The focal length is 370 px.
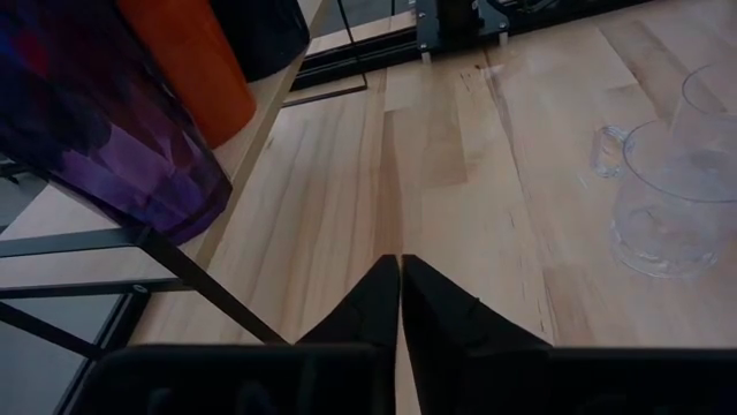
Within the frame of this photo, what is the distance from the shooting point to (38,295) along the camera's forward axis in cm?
22.6

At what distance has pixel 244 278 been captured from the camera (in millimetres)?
375

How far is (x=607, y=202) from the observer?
30.9 cm

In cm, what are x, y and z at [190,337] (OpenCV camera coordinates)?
(-16.9, 11.8, 34.7)

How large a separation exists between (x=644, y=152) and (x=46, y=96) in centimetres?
41.5

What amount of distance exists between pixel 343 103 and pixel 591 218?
363mm

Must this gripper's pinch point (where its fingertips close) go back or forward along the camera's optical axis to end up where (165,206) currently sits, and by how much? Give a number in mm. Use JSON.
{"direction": "forward", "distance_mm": 79}

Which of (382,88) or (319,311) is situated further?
(382,88)

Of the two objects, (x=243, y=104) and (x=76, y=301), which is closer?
(x=243, y=104)

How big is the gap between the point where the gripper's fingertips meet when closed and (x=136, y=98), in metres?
0.147

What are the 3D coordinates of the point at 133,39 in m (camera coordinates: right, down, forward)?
(-0.108, -0.078, 0.168)

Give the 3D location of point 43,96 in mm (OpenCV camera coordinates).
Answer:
(-129, -45, 145)

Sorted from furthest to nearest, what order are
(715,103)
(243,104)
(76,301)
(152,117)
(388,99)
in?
(388,99), (76,301), (715,103), (243,104), (152,117)

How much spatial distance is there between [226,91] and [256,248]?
0.192m

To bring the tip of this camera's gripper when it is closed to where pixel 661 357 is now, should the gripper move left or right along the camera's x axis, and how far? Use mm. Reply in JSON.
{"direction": "right", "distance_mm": 17}

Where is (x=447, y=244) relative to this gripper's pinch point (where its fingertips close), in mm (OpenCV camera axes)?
(57, 11, 219)

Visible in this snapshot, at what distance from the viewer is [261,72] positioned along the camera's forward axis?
31.2 centimetres

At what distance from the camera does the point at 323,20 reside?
39.7 centimetres

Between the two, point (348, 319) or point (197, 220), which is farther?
point (197, 220)

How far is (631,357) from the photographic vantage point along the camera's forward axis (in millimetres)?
35

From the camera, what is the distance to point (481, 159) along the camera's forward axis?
0.384m

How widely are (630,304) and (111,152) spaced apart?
1.050ft

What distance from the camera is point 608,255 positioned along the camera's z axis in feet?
0.917

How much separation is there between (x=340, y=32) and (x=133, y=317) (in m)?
0.553

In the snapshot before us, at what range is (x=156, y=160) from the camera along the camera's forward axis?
18.0 centimetres

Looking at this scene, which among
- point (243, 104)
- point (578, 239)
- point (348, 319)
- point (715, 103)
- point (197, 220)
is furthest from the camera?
point (715, 103)

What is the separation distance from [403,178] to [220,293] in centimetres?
24.2
